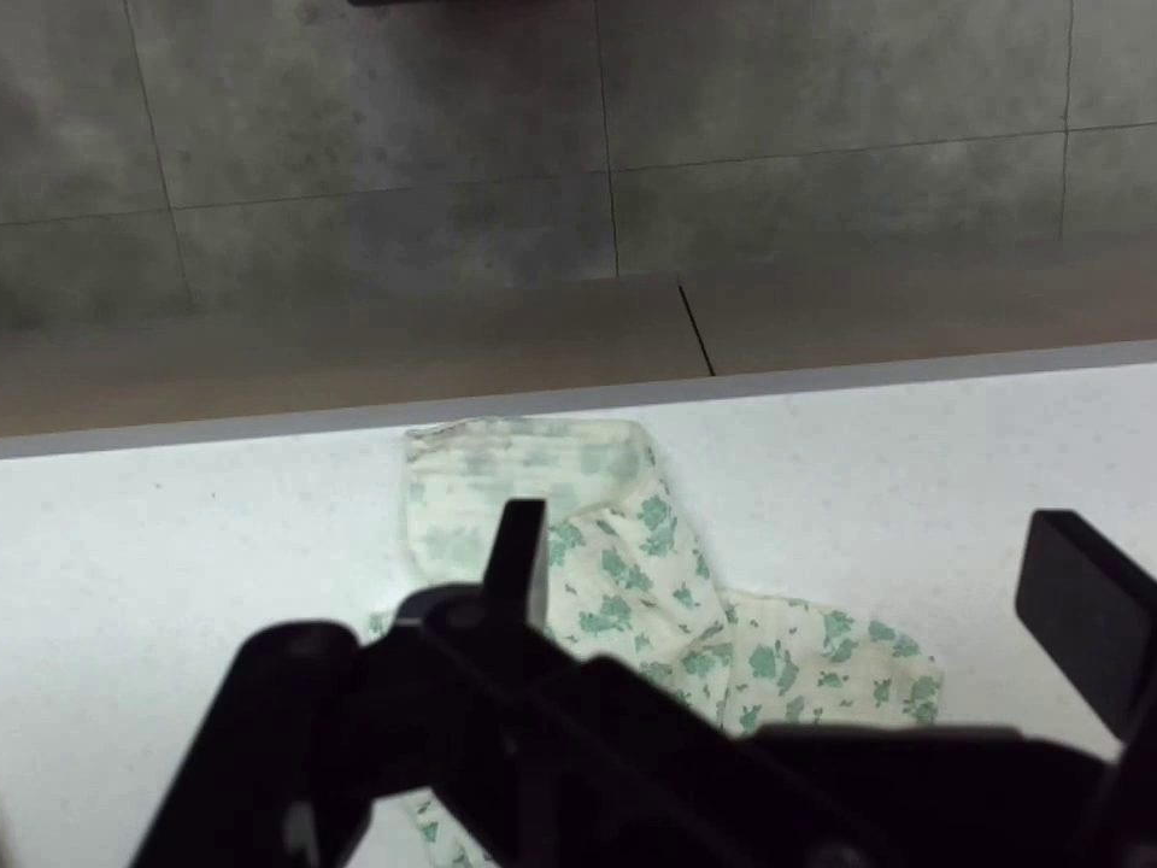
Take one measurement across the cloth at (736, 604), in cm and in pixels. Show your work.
True size ~ 26.0 cm
Endpoints: (406, 446), (938, 701)
Size in pixels = sqrt((938 - 406)**2 + (701 - 446)**2) = 590 px
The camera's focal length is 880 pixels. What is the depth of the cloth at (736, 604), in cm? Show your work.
Depth = focal length * true size / size in pixels = 880 * 26.0 / 590 = 38.8 cm
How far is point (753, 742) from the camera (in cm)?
9.3
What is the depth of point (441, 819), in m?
0.419
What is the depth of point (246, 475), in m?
0.382
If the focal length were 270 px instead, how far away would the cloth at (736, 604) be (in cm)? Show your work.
Depth = focal length * true size / size in pixels = 270 * 26.0 / 590 = 11.9 cm
